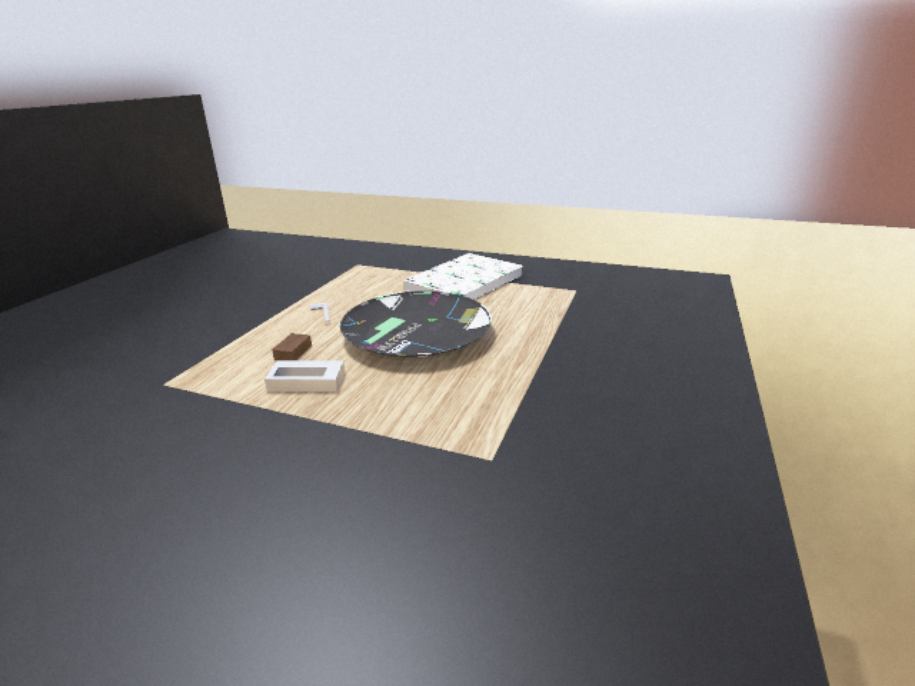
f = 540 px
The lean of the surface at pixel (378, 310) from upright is 63°.
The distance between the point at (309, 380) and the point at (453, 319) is 27.1 centimeters.
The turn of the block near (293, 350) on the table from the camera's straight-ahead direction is 15°.
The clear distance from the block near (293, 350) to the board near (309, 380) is 2.7 centimeters.
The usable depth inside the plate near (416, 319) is 2.1 centimeters.
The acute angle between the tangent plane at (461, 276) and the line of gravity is 90°.
